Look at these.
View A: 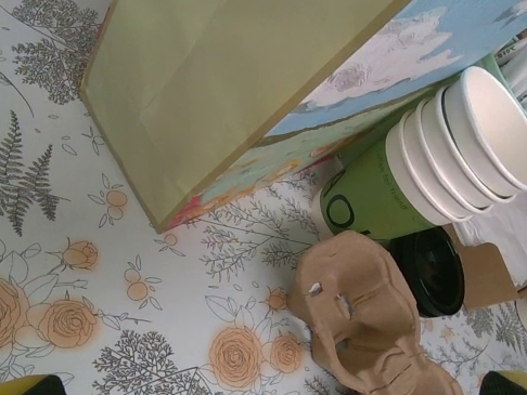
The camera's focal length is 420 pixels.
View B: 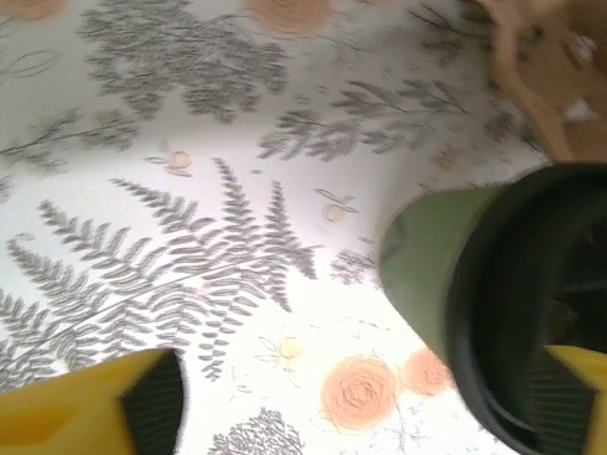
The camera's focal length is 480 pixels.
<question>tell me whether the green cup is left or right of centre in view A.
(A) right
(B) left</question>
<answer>(A) right</answer>
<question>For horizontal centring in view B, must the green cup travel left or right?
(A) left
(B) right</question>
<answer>(A) left</answer>
